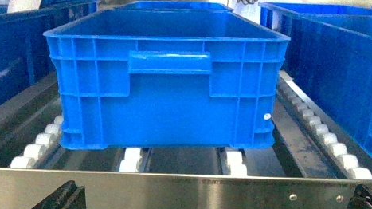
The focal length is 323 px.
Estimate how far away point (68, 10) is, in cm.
88.2
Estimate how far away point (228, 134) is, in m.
0.465
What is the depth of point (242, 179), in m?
0.372
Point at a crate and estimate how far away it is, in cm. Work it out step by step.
Location: (169, 78)
Edges: (57, 76), (278, 74)
Size in the image = √((278 - 57)² + (76 - 74)²) = 221 px
Real size ≈ 29.3 cm
Depth = focal length · real size / size in the image = 323 · 29.3 / 221 = 42.8 cm
